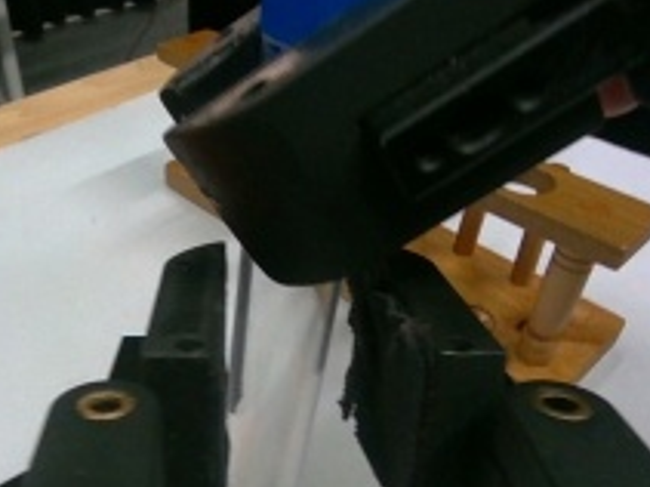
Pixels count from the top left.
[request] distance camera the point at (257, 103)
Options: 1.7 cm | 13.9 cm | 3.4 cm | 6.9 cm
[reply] 6.9 cm
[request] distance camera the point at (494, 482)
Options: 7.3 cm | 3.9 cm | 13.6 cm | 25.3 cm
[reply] 7.3 cm
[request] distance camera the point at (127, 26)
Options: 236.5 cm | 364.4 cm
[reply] 236.5 cm
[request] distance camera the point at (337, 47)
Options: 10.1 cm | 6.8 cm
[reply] 6.8 cm
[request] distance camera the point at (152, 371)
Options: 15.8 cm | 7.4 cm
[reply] 7.4 cm
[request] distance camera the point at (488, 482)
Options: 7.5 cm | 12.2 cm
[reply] 7.5 cm
